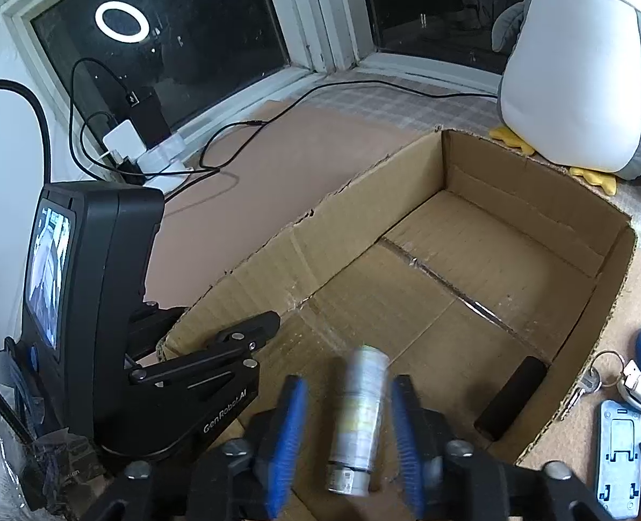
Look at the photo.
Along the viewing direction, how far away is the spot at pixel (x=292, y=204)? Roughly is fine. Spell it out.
three hundred thirteen millimetres
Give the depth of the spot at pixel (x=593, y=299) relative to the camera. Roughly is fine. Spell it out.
one hundred sixty-one millimetres
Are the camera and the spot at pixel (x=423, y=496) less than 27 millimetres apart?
no
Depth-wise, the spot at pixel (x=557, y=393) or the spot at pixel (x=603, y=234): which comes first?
the spot at pixel (x=557, y=393)
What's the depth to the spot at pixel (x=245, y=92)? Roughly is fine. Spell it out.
five hundred seven millimetres
